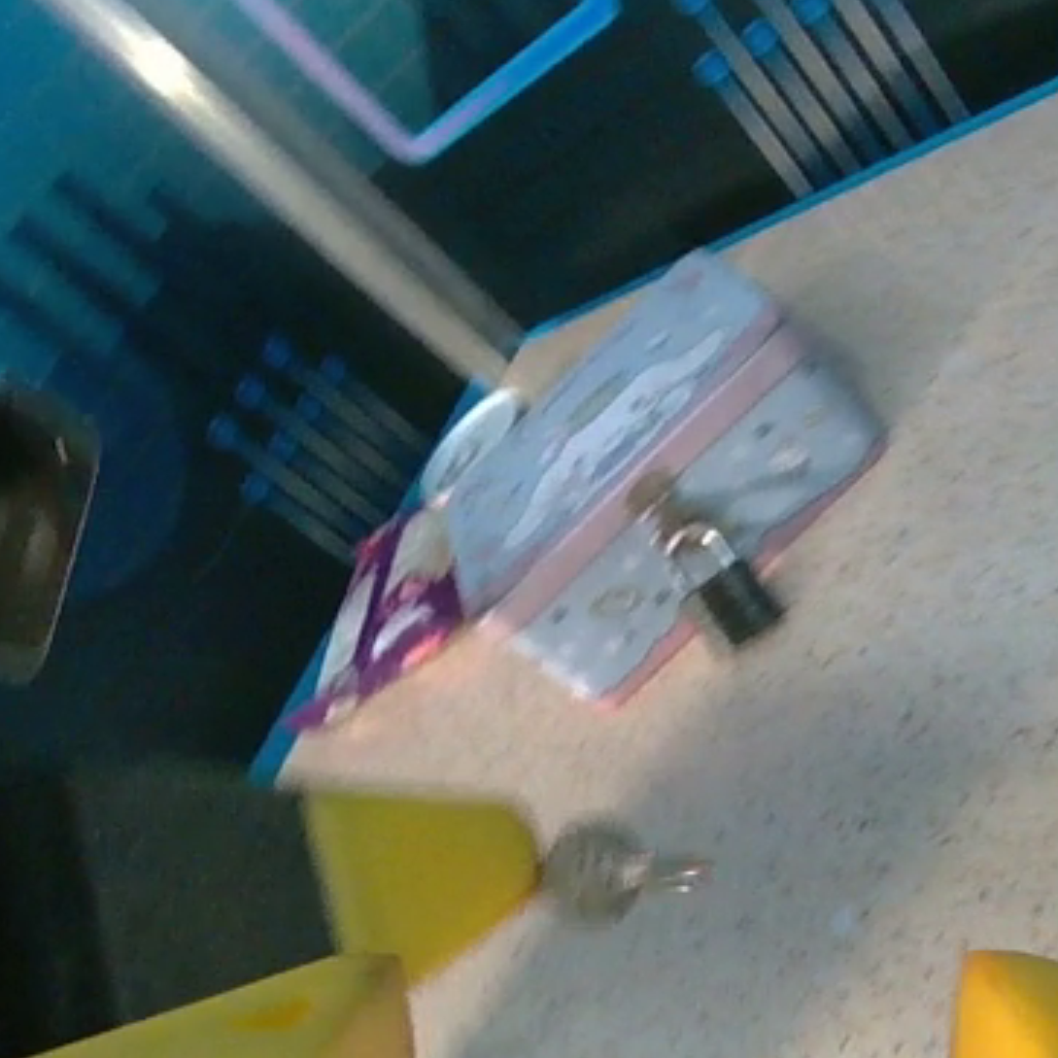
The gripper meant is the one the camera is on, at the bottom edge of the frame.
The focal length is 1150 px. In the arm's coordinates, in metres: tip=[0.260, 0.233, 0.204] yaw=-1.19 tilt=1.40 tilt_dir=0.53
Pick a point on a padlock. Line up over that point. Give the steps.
Padlock: pixel (721, 581)
Going straight down, the gripper lands: below the image
Gap right in the image ≈ -0.112 m
Gap up in the image ≈ 0.295 m
Image right, in the arm's axes = (cos(yaw), sin(yaw)) = (cos(-1.19), sin(-1.19)) = (0.372, -0.928)
Image up, in the arm's axes = (-sin(yaw), cos(yaw)) = (0.928, 0.372)
Move = gap right × image right + gap up × image up = -0.112 × (0.372, -0.928) + 0.295 × (0.928, 0.372) = (0.232, 0.214) m
Goal = tip + move = (0.260, 0.233) + (0.232, 0.214) = (0.492, 0.447) m
Distance to move = √(0.232² + 0.214²) = 0.316 m
Already lined up (within 0.02 m)? 0.316 ≥ 0.02, so no
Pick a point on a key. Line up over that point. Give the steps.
Key: pixel (601, 875)
Going straight down, the gripper lands: below the image
Gap right in the image ≈ -0.054 m
Gap up in the image ≈ 0.064 m
Image right, in the arm's axes = (cos(yaw), sin(yaw)) = (cos(-1.19), sin(-1.19)) = (0.372, -0.928)
Image up, in the arm's axes = (-sin(yaw), cos(yaw)) = (0.928, 0.372)
Move = gap right × image right + gap up × image up = -0.054 × (0.372, -0.928) + 0.064 × (0.928, 0.372) = (0.039, 0.074) m
Goal = tip + move = (0.260, 0.233) + (0.039, 0.074) = (0.299, 0.307) m
Distance to move = √(0.039² + 0.074²) = 0.084 m
Already lined up (within 0.02 m)? 0.084 ≥ 0.02, so no
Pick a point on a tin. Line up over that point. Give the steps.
Tin: pixel (660, 461)
Going straight down, the gripper lands: below the image
Gap right in the image ≈ -0.106 m
Gap up in the image ≈ 0.320 m
Image right, in the arm's axes = (cos(yaw), sin(yaw)) = (cos(-1.19), sin(-1.19)) = (0.372, -0.928)
Image up, in the arm's axes = (-sin(yaw), cos(yaw)) = (0.928, 0.372)
Move = gap right × image right + gap up × image up = -0.106 × (0.372, -0.928) + 0.320 × (0.928, 0.372) = (0.258, 0.217) m
Goal = tip + move = (0.260, 0.233) + (0.258, 0.217) = (0.518, 0.450) m
Distance to move = √(0.258² + 0.217²) = 0.337 m
Already lined up (within 0.02 m)? 0.337 ≥ 0.02, so no
